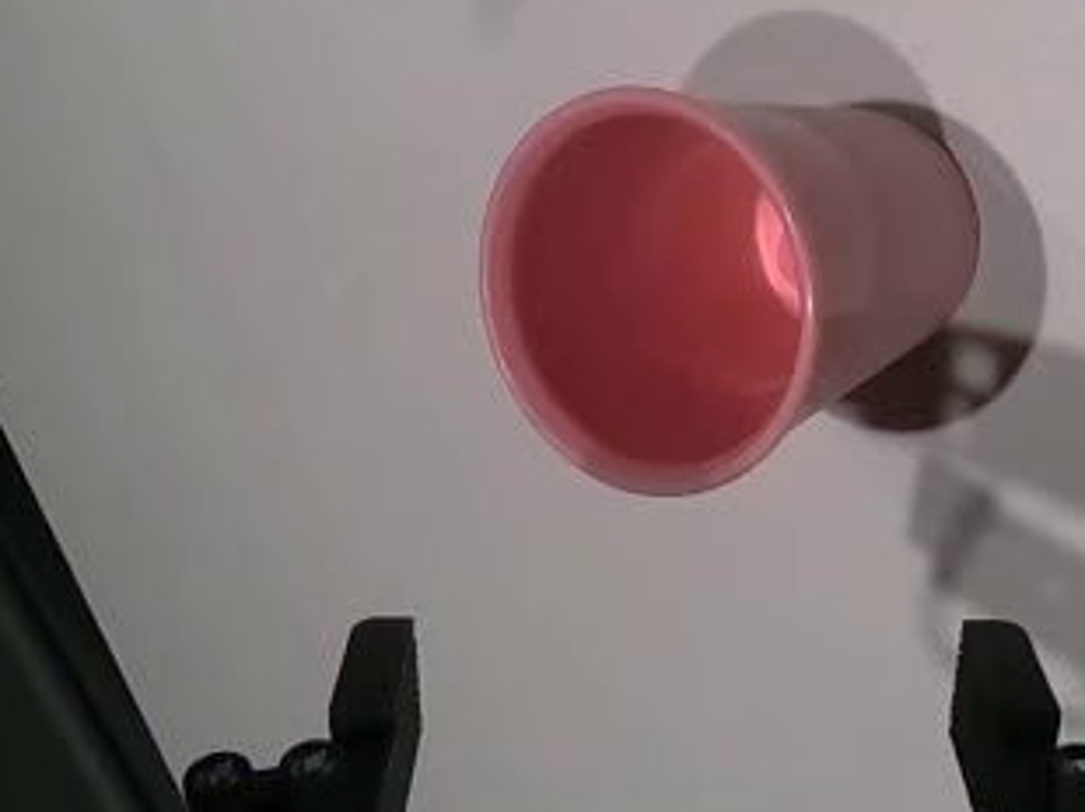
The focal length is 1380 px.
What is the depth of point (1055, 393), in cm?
27.0
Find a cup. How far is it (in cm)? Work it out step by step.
Pixel: (701, 271)
Edge pixels: (484, 290), (964, 290)
Size in the image = 964 - 484 = 480 px
True size ≈ 9.4 cm
Distance from the camera = focal length × true size / size in the image = 1380 × 9.4 / 480 = 27.0 cm
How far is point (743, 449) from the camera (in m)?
0.219
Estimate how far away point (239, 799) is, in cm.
14.9
